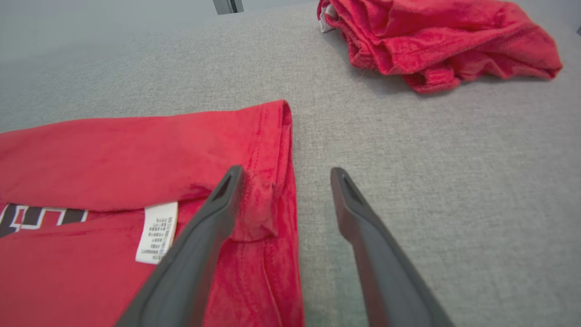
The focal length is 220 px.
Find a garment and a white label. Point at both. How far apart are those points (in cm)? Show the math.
Garment: at (101, 167), depth ≈ 15.2 cm
White label: at (160, 224), depth ≈ 11.9 cm
Difference in the image plane ≈ 6.9 cm
Depth difference = 15.2 - 11.9 = 3.3 cm
Straight-line distance = sqrt(difference in the image plane^2 + depth difference^2) = sqrt(6.9^2 + 3.3^2) = 7.6 cm
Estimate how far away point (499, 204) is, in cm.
11.7
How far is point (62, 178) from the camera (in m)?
0.15
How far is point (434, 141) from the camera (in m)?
0.14
